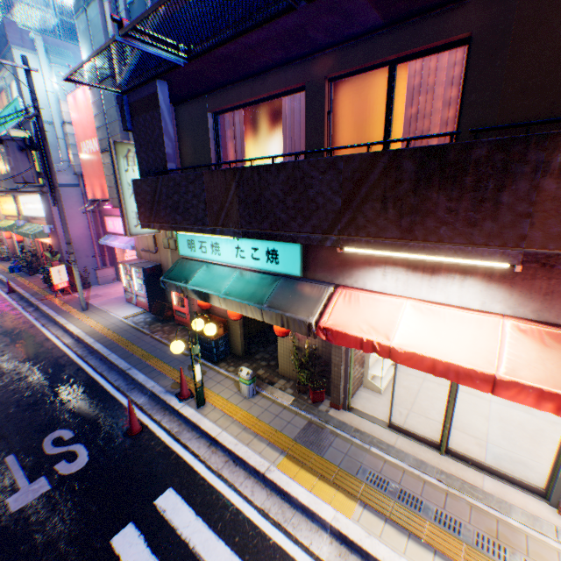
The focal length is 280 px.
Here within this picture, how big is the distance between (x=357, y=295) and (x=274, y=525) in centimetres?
403

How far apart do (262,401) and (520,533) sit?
16.4 feet

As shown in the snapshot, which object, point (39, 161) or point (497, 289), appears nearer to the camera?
point (497, 289)

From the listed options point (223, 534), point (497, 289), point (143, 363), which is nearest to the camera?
point (497, 289)

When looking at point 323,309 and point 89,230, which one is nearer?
point 323,309

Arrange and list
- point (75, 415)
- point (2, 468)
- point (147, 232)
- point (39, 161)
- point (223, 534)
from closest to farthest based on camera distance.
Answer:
point (223, 534), point (2, 468), point (75, 415), point (147, 232), point (39, 161)

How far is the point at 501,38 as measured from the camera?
11.4ft

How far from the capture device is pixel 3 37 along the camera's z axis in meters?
13.1

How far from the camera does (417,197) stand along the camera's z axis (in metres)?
3.27

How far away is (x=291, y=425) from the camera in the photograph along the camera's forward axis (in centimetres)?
627

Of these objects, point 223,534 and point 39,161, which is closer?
point 223,534

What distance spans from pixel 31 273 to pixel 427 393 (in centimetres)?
2460

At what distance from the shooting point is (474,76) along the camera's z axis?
12.2 feet

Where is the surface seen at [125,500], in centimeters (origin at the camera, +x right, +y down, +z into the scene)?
(-276, 392, 501)

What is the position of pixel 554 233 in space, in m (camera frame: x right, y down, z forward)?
(2.58, -0.44, 2.64)

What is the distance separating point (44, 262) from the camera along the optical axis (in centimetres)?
1988

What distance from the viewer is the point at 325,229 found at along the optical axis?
4094mm

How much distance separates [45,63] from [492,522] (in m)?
22.5

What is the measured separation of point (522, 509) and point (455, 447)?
126 cm

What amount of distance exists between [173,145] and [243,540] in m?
7.54

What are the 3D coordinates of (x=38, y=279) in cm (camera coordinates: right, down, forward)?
(-1612, -9, 1866)

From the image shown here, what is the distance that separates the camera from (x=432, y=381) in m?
7.62

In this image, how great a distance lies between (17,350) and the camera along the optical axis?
10.2m
